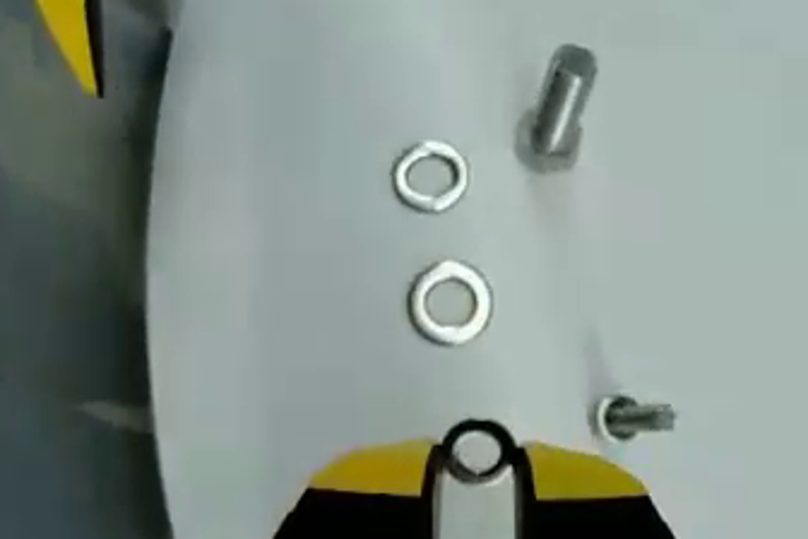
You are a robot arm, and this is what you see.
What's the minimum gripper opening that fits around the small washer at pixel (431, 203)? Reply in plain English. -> The physical width of the small washer at pixel (431, 203) comes out to 35mm.
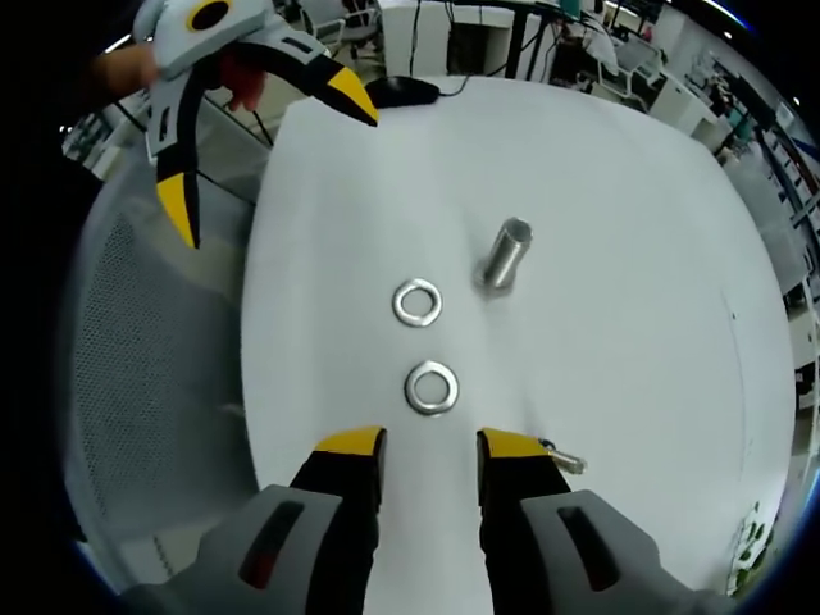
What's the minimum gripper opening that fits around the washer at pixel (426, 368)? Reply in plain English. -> The physical width of the washer at pixel (426, 368) comes out to 35mm.
